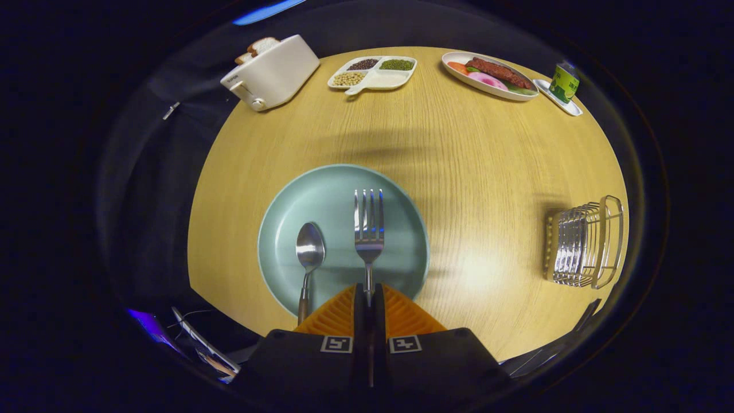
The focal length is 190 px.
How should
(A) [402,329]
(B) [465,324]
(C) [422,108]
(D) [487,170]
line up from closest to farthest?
(A) [402,329] < (B) [465,324] < (D) [487,170] < (C) [422,108]

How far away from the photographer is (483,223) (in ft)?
0.614

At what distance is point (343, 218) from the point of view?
0.217 m

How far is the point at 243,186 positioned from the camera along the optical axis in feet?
0.909

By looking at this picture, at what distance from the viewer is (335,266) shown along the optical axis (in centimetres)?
20.9

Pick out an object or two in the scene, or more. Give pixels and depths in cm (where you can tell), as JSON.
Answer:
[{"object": "metal fork", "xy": [369, 226]}, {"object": "metal spoon", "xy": [309, 249], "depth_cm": 21.4}, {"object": "pale green plate", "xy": [338, 189], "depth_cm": 22.2}, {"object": "green can", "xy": [565, 83]}, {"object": "white toaster", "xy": [272, 71]}, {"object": "wire cutlery holder", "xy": [585, 244]}]

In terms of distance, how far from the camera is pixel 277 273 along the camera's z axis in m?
0.215

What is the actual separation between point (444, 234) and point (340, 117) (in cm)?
25.0

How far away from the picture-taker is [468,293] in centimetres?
17.4

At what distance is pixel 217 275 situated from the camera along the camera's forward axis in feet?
0.854

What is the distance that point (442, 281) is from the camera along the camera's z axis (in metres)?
0.184

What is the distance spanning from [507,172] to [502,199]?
0.046 metres

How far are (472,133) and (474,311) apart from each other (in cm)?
26.3

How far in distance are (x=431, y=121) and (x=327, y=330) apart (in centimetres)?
28.6

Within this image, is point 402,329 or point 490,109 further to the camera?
point 490,109

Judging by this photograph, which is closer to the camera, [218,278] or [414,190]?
[414,190]

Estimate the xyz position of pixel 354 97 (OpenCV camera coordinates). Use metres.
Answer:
(-0.031, -0.235, 0.269)

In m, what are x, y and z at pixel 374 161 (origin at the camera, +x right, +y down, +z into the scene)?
(0.003, -0.077, 0.231)
